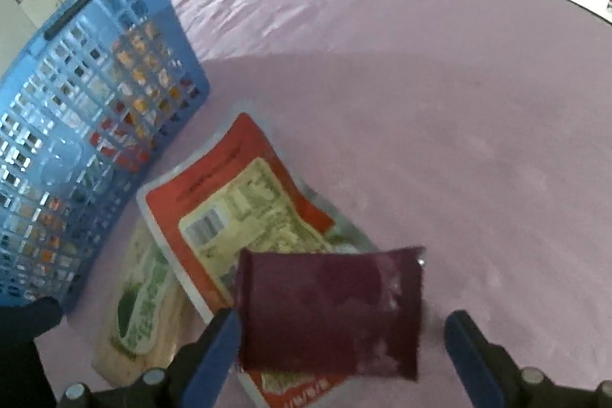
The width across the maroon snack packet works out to 47 millimeters.
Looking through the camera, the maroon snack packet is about 114 millimeters away.
